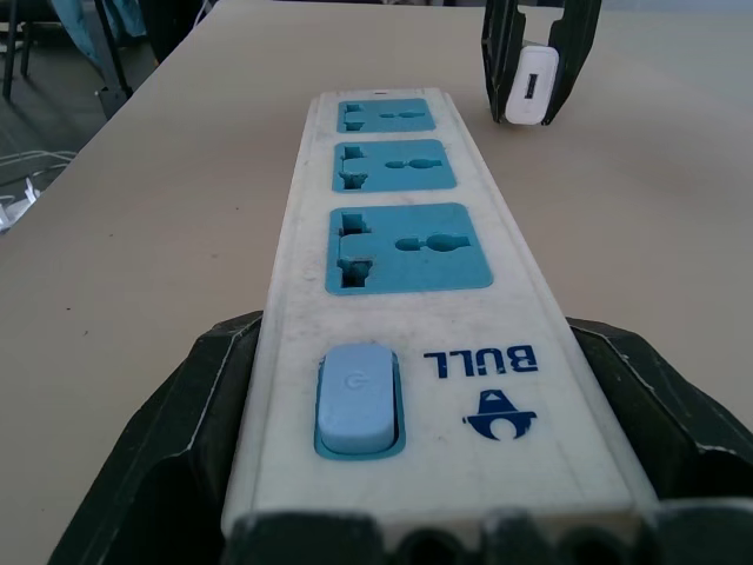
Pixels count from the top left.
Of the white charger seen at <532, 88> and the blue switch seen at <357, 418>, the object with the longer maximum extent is the white charger.
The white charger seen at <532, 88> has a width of 2.0 centimetres.
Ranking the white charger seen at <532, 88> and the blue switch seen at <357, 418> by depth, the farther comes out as the white charger.
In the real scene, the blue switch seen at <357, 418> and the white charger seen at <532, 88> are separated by 22.8 centimetres, point to point.
